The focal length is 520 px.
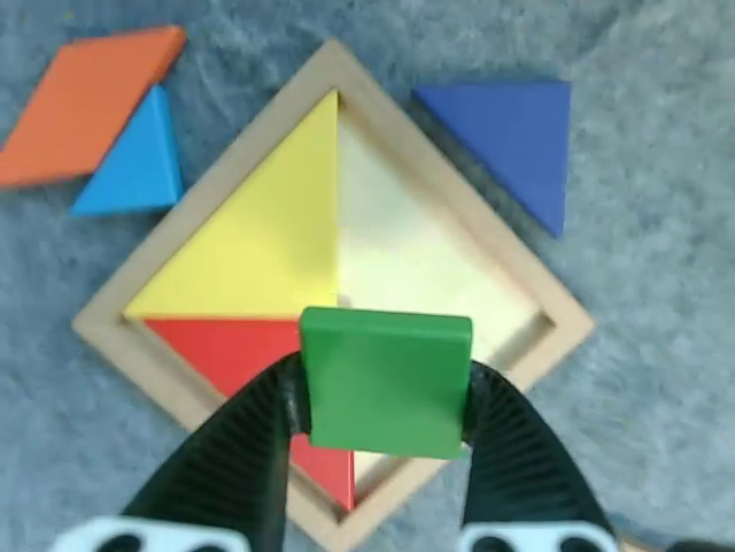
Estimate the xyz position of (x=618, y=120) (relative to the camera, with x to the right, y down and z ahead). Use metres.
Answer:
(0.076, -0.050, 0.167)

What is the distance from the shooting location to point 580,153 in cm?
16.8

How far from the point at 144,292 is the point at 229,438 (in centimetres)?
8.6

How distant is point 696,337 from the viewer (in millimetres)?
179

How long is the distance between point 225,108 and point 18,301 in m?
0.09

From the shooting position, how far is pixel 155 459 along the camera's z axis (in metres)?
0.18

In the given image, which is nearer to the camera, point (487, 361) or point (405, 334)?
point (405, 334)

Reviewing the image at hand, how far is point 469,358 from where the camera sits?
0.351ft

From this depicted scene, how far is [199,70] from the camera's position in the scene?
0.16 meters

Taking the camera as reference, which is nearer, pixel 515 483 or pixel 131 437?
pixel 515 483

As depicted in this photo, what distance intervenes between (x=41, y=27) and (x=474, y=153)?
138 millimetres

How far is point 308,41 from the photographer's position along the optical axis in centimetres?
16.0

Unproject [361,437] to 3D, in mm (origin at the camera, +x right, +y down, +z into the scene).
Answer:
(-5, 37, 121)

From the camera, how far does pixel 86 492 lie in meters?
0.18

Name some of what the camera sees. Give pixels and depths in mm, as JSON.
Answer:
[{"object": "light blue triangle", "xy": [132, 161], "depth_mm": 156}, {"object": "orange parallelogram", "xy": [85, 85], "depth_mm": 152}, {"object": "green square", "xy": [385, 381], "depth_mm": 112}, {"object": "wooden tray", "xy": [552, 329], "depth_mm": 169}, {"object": "yellow triangle", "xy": [253, 248], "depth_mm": 160}, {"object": "red triangle", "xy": [236, 345], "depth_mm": 166}]

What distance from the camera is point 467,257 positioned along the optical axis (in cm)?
16.8

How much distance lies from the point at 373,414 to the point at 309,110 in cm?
9.1

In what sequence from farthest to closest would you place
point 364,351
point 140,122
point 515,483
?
point 140,122 → point 364,351 → point 515,483
